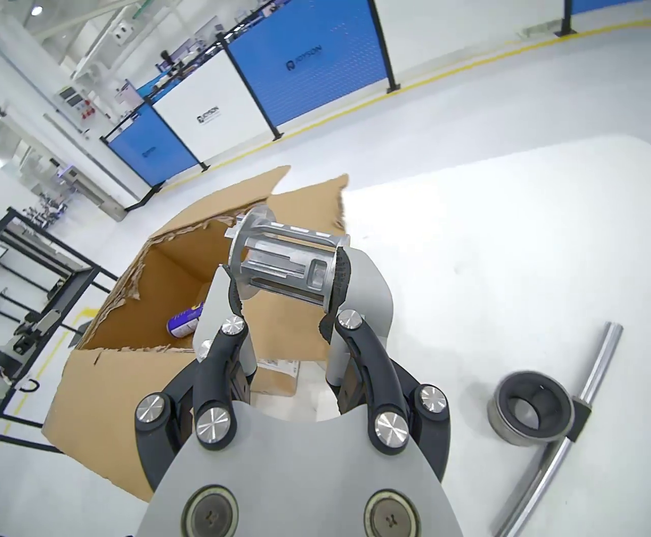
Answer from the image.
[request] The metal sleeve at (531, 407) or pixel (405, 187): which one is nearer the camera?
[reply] Should be the metal sleeve at (531, 407).
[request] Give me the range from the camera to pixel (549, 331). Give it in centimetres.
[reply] About 24 centimetres from the camera.
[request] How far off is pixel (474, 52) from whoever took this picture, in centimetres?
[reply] Around 193 centimetres.
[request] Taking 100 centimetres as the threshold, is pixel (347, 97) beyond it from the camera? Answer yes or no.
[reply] Yes.
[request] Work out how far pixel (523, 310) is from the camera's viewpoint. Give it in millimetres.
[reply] Depth: 265 millimetres.
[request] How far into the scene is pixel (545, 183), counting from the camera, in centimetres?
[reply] Maybe 34 centimetres.
